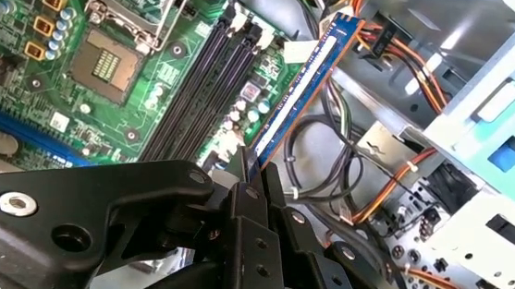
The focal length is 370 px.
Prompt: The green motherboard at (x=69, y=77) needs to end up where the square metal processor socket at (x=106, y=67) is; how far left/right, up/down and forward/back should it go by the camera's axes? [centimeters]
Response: 2.8 right, 0.6 up, 0.3 back

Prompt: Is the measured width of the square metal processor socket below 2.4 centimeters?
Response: Nope.

